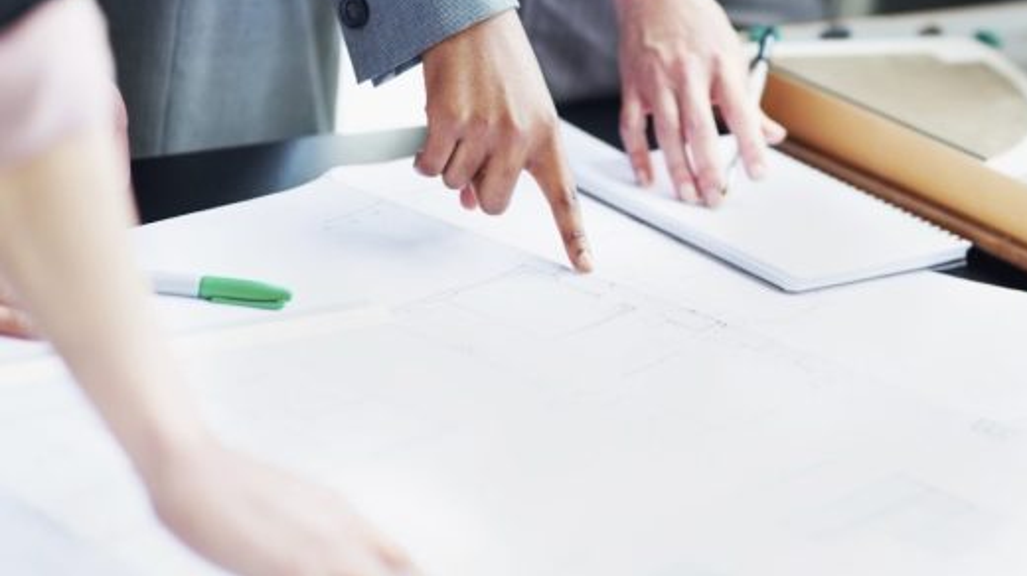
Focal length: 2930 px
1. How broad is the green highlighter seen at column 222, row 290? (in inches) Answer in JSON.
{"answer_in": 0.6}
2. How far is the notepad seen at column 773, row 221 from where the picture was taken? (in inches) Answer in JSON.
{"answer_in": 72.3}
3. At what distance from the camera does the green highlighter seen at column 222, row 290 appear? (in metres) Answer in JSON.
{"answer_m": 1.662}
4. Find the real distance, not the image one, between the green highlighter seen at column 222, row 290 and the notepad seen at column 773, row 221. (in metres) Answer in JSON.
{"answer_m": 0.361}
